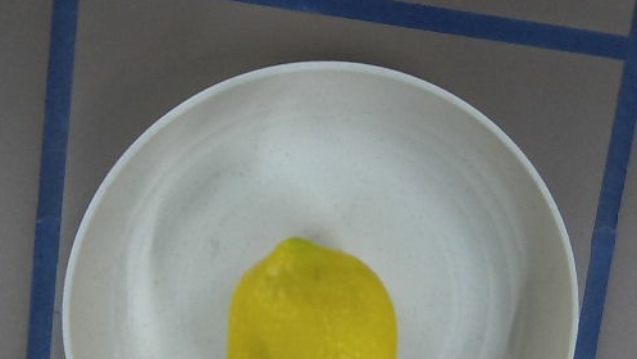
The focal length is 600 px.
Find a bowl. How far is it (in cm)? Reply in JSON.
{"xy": [356, 158], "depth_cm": 24.3}
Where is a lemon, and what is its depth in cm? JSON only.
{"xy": [312, 327], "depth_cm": 19.0}
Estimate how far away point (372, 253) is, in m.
0.249
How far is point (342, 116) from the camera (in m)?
0.237
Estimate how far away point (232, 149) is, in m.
0.238
